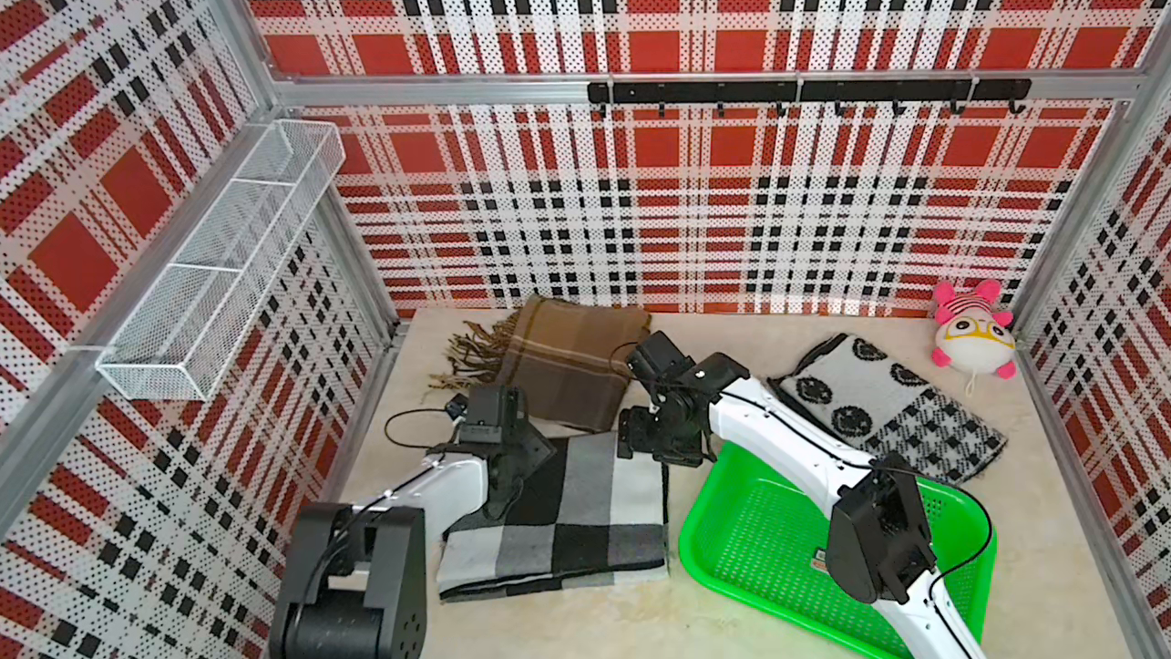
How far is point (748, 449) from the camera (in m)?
0.713
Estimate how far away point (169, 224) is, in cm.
74.5
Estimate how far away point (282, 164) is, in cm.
90.8
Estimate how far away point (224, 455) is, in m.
0.835
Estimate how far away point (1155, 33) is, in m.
0.878
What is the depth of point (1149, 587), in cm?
94.5
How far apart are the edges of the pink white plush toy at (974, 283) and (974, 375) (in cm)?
19.4
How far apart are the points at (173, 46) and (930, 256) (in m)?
1.121
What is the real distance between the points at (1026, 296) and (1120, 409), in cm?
28.2
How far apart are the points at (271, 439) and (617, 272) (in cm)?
61.3
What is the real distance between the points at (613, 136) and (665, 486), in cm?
52.9
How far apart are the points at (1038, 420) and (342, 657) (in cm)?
105.6
